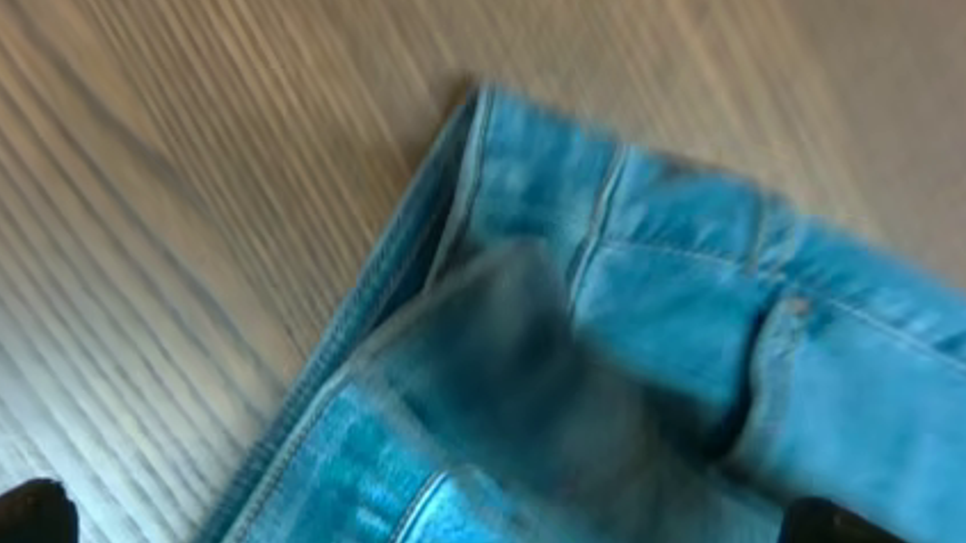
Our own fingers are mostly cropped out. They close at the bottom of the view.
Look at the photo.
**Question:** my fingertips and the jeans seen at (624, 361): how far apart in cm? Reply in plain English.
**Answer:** My estimate: 12.9 centimeters.

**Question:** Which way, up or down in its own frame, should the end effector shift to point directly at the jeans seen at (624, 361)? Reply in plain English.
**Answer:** It's down in the gripper's frame.

